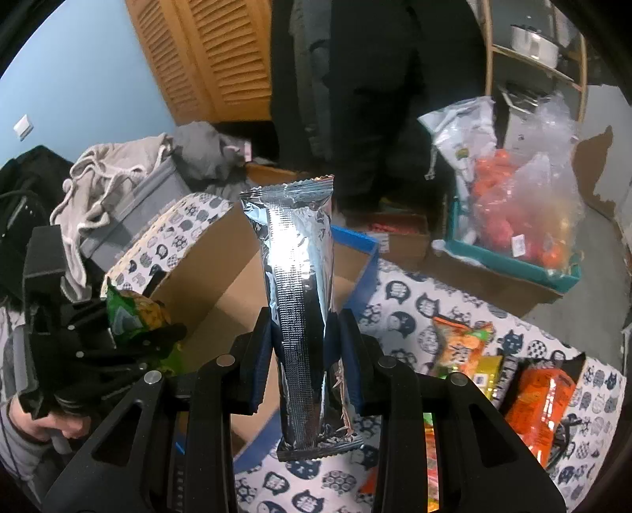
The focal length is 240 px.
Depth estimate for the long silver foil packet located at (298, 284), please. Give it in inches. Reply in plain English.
Approximately 4.0 inches.
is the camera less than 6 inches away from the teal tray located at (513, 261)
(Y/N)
N
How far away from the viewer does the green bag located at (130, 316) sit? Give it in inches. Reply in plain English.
Roughly 6.2 inches.
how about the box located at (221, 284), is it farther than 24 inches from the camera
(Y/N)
N
